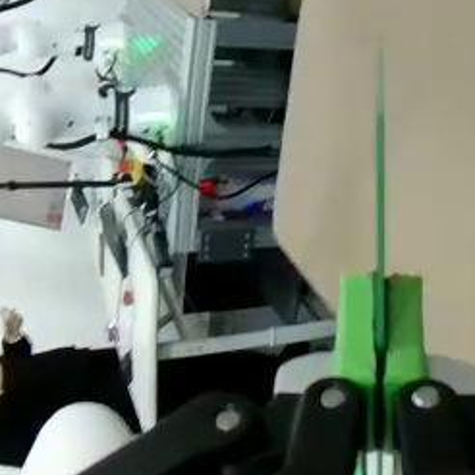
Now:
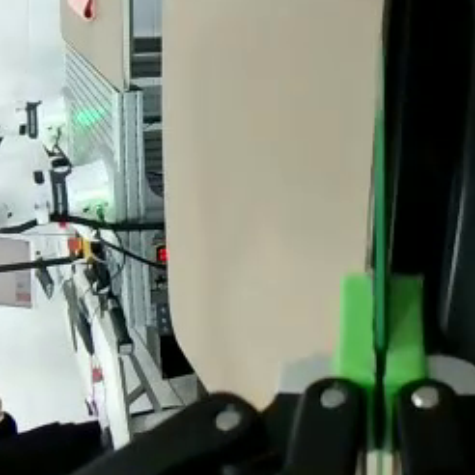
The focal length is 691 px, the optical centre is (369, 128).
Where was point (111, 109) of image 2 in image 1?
[182, 35]
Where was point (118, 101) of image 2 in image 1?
[193, 28]
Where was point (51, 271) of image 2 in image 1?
[87, 194]
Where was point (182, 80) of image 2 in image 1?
out of view
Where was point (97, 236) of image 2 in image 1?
[154, 157]
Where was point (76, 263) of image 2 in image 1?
[118, 187]
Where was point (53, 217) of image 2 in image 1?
[112, 133]
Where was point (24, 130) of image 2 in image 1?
[80, 51]
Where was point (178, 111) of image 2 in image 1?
[322, 17]
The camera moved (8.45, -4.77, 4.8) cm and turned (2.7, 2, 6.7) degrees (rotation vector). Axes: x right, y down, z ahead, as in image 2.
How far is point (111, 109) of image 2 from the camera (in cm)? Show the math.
In image 1: (182, 35)
Lens distortion: too large to triangulate
Depth: about 155.8 cm
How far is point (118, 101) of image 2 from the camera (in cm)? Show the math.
In image 1: (193, 28)
Lens distortion: too large to triangulate
Depth: about 147.7 cm
